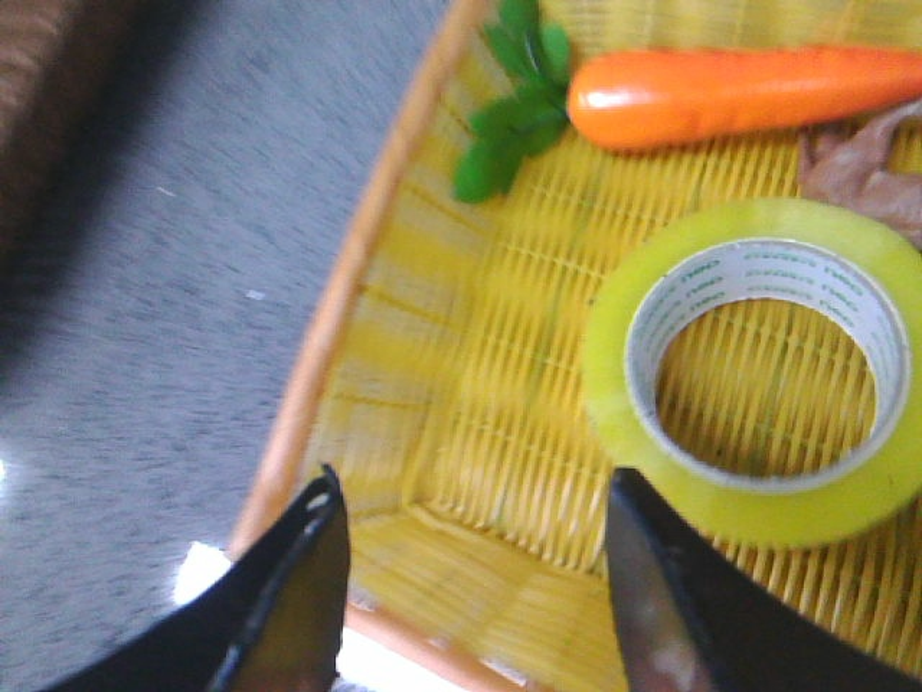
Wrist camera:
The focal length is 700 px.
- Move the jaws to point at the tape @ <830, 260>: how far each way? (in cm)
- Correction is 11.7 cm right and 1.2 cm up.
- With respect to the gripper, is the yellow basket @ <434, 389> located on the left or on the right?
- Left, no doubt.
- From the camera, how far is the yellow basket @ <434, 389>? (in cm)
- Somewhere near 29.1 cm.
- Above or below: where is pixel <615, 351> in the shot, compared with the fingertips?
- Pixel <615, 351> appears above the fingertips in the shot.
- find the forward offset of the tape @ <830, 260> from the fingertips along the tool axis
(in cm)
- 12.0 cm more.
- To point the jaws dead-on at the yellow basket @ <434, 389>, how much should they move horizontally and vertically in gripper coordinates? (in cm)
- Shift 1.2 cm left and 5.4 cm down.
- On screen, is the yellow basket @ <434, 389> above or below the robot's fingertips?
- The yellow basket @ <434, 389> appears above the robot's fingertips in the photo.
